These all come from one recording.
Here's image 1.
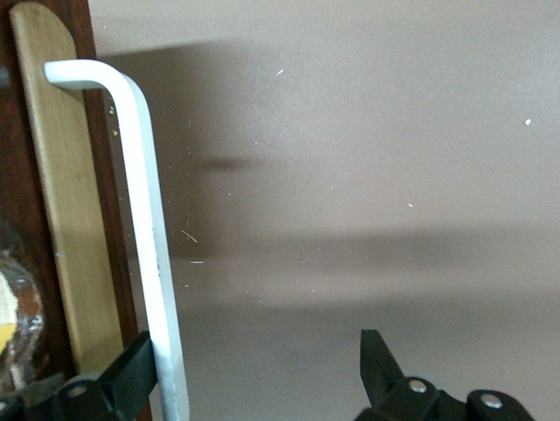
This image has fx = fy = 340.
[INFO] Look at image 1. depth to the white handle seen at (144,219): 131 mm
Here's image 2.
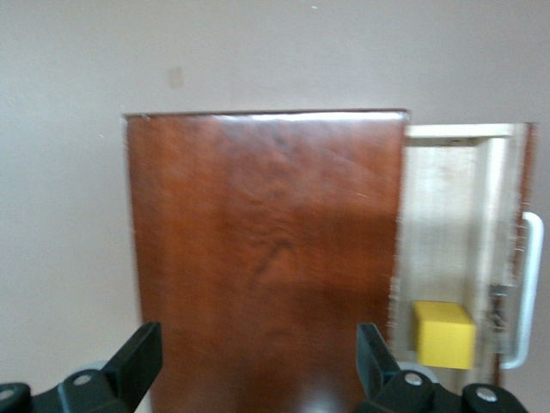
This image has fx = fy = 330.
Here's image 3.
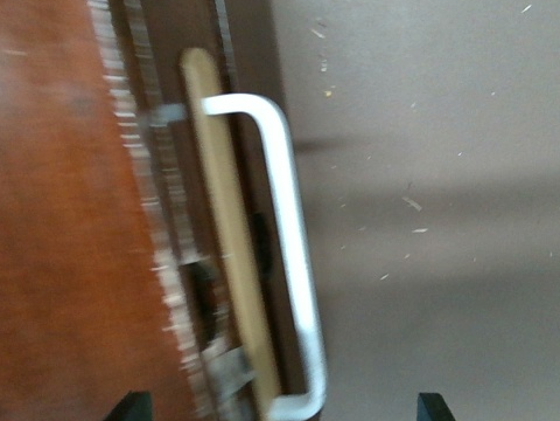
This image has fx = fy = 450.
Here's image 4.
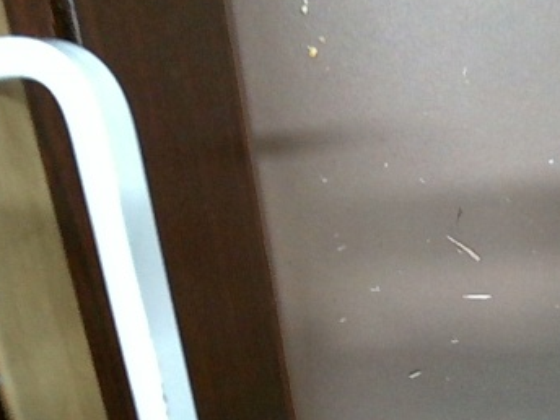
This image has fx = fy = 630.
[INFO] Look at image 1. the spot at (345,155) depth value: 264 mm
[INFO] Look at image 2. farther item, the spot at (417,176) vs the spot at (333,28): the spot at (333,28)
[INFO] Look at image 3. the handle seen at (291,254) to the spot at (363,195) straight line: 160 mm
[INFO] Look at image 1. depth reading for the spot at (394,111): 256 mm
